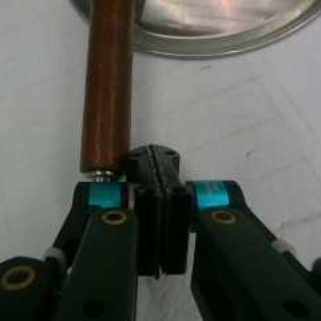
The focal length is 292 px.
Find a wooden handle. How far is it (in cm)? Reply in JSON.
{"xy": [107, 87], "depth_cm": 10.2}
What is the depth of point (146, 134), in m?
0.123
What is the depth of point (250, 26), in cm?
12.8
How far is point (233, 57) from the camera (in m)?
0.128
